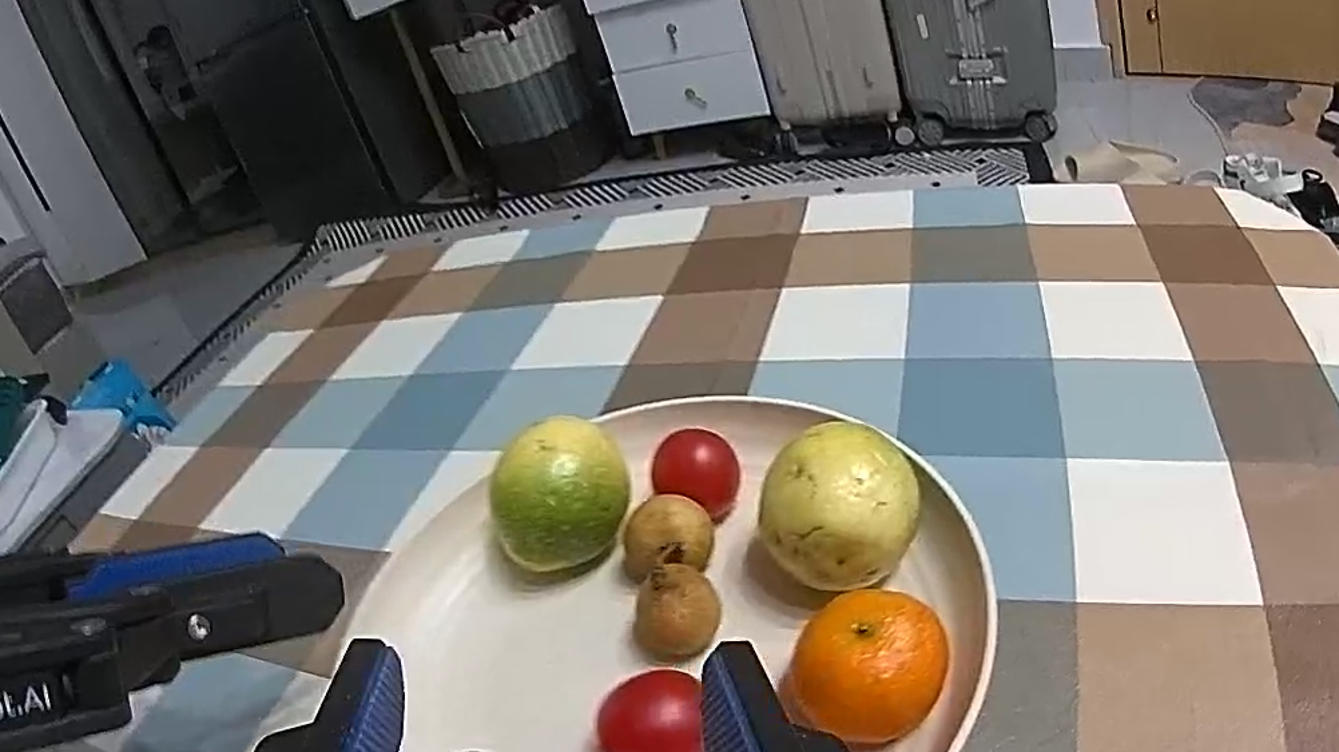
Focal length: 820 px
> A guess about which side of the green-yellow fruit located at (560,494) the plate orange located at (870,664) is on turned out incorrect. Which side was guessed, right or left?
left
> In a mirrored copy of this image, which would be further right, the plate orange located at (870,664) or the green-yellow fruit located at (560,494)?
the green-yellow fruit
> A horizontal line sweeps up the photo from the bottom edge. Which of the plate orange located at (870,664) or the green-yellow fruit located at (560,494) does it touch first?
the plate orange
